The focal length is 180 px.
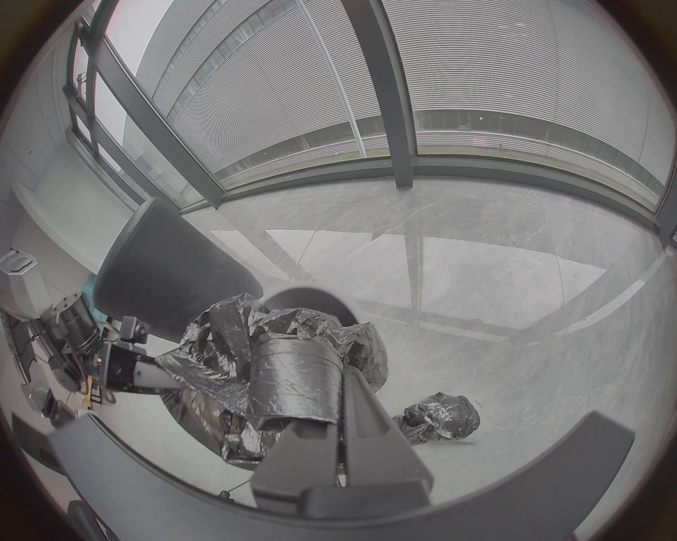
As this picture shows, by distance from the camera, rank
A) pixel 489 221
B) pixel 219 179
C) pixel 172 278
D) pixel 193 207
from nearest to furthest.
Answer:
1. pixel 172 278
2. pixel 489 221
3. pixel 219 179
4. pixel 193 207

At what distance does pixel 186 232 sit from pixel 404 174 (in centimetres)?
63.4

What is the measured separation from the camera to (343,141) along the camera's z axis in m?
0.633

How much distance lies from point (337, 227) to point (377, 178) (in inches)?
10.65

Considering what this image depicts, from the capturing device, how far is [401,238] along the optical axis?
478 millimetres

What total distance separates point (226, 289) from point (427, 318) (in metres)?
0.476

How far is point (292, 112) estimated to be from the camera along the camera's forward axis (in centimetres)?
55.8

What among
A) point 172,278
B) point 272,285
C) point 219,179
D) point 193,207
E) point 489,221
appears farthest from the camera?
point 193,207

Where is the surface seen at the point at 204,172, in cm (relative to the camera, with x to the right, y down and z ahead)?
(-92.8, -68.6, 100.1)

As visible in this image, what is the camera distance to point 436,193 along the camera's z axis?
0.515 metres

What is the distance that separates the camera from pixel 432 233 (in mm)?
452

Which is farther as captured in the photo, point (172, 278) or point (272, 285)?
point (272, 285)

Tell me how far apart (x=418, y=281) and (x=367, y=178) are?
1.570 feet

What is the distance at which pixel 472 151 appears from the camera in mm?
464

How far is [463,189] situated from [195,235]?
0.772 meters

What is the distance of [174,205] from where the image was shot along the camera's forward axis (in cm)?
155.8

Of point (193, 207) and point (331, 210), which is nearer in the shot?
point (331, 210)

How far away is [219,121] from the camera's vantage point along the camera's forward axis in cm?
63.6

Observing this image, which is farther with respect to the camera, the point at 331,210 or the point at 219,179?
the point at 219,179

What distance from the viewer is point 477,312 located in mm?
319

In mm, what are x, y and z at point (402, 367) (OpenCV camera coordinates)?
(129, 195, 330)

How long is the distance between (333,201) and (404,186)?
0.883 ft

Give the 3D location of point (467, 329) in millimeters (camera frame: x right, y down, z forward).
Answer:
(262, 119, 313)
